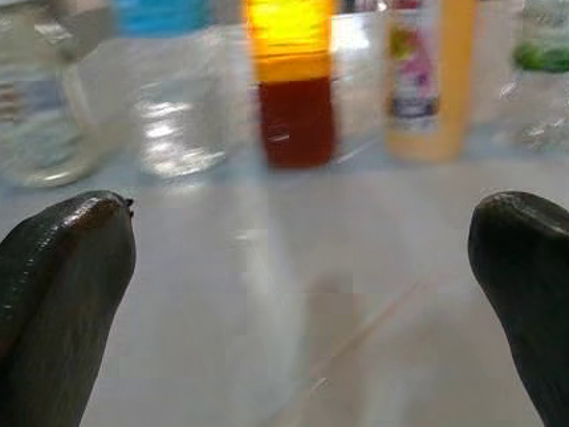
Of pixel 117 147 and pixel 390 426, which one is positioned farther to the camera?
pixel 117 147

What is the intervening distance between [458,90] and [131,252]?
279 millimetres

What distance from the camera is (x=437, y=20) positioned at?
0.307 metres

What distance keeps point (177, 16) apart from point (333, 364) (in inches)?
9.05

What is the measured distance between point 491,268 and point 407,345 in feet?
0.400

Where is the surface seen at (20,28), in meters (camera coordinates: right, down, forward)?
(-0.161, -0.113, 0.320)

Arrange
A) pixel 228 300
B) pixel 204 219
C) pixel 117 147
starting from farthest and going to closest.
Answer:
1. pixel 117 147
2. pixel 204 219
3. pixel 228 300

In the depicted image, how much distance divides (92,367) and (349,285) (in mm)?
170

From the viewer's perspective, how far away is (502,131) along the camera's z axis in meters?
0.374

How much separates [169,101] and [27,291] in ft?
1.000

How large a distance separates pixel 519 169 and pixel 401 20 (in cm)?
11.4

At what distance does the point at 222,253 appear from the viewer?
0.885 ft

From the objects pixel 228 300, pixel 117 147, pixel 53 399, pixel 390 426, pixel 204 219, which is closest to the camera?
pixel 53 399

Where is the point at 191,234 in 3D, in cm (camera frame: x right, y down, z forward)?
(-5.0, 1.1, 28.9)

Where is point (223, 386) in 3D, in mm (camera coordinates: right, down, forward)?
(-22, 62, 198)

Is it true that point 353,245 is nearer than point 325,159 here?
Yes

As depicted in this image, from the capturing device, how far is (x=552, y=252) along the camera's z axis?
0.253ft

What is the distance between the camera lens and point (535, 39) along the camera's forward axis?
0.329 metres

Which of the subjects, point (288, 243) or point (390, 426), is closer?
point (390, 426)

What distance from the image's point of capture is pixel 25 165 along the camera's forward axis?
0.360 m

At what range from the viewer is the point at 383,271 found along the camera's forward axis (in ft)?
0.822

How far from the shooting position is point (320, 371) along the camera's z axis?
0.660 ft

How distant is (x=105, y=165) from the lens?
1.227ft
